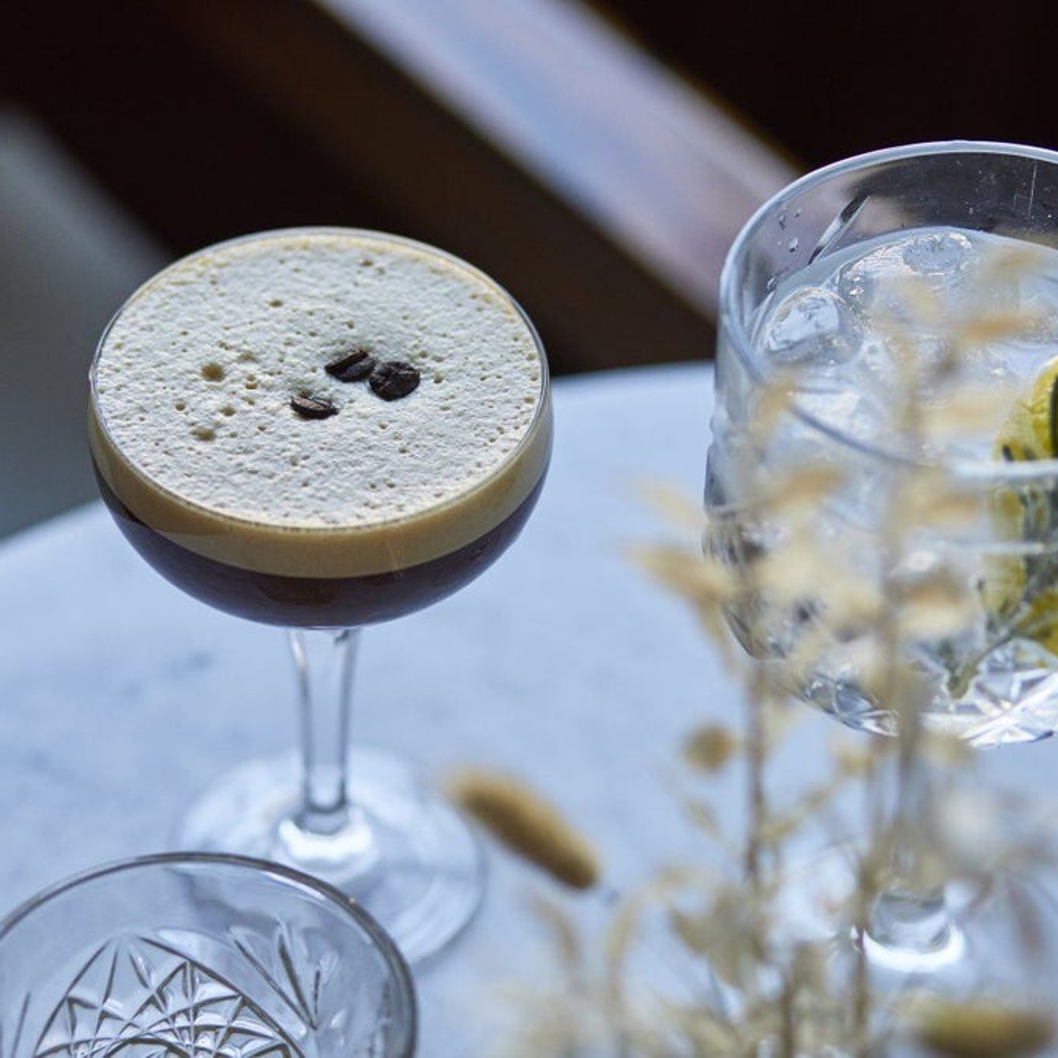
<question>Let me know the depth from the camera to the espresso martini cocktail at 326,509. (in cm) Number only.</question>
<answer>58.9</answer>
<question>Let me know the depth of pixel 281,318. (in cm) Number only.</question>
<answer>62.9</answer>
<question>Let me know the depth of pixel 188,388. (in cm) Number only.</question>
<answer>61.0</answer>
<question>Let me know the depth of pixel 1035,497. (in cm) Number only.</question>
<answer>51.6</answer>
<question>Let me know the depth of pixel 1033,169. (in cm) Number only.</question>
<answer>60.1</answer>
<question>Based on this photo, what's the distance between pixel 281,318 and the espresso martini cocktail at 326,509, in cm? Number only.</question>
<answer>5.8</answer>
